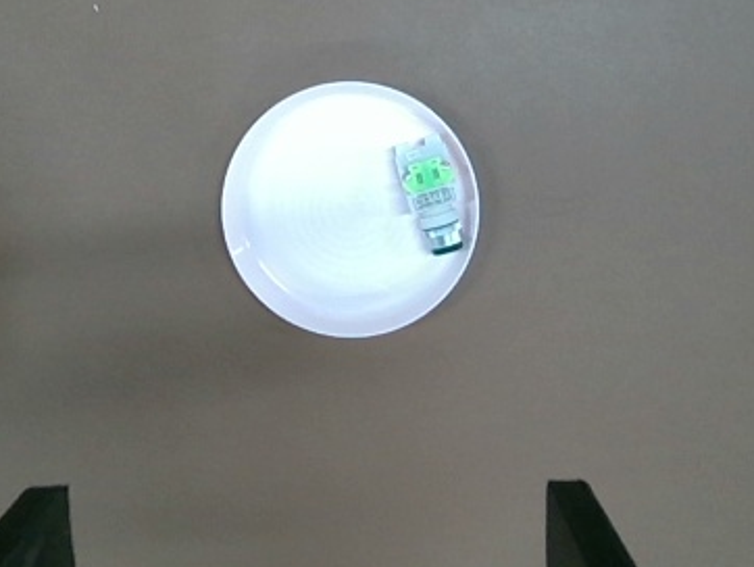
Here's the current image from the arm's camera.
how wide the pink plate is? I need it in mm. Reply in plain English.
About 185 millimeters.
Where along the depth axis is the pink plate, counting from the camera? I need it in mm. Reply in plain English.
It's roughly 591 millimeters from the lens.
